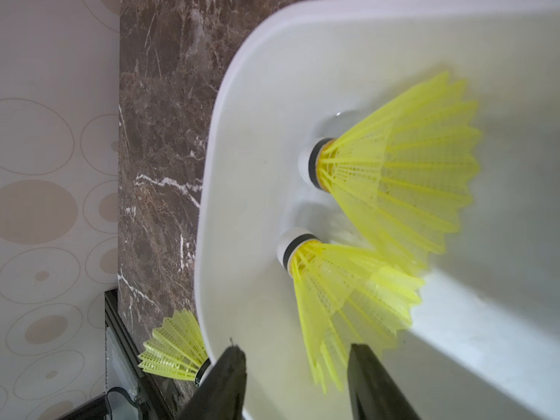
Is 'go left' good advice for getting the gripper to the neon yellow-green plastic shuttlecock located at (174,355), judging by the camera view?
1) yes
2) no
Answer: 1) yes
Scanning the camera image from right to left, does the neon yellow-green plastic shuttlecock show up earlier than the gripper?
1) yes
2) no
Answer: 2) no
